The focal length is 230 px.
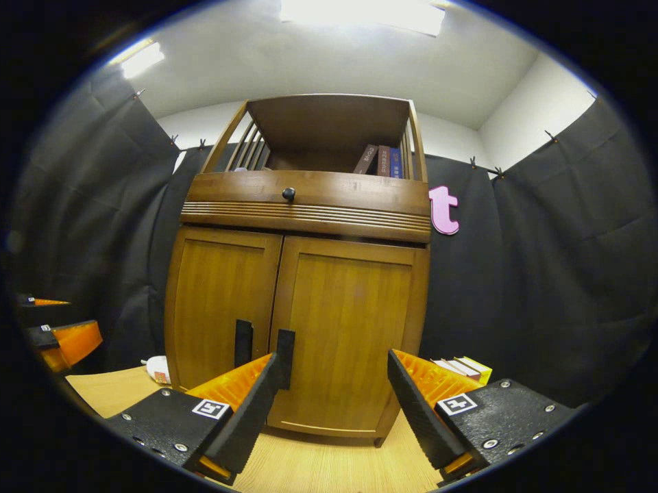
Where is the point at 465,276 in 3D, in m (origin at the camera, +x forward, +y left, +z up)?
(0.891, -0.646, -0.157)

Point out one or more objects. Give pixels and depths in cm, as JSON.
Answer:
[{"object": "drawer knob", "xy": [288, 194], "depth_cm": 42.8}]

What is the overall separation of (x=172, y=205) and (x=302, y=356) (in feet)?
4.010

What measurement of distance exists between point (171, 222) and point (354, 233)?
1.139 m

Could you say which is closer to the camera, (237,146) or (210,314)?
(210,314)

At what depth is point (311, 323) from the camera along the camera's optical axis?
0.385m

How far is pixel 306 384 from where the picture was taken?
1.166 feet

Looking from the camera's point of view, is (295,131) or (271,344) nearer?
(271,344)

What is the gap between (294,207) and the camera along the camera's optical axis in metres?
0.440

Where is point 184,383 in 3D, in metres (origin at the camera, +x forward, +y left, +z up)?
(0.367, 0.381, -0.402)

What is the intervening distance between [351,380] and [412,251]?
1.011 ft

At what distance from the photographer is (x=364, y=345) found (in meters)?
0.364

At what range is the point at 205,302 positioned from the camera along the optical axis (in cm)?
41.0

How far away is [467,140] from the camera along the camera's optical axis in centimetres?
168.3

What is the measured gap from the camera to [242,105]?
62.7cm

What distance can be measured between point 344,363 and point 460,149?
7.247ft

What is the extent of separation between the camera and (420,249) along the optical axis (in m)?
0.391

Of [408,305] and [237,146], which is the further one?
[237,146]
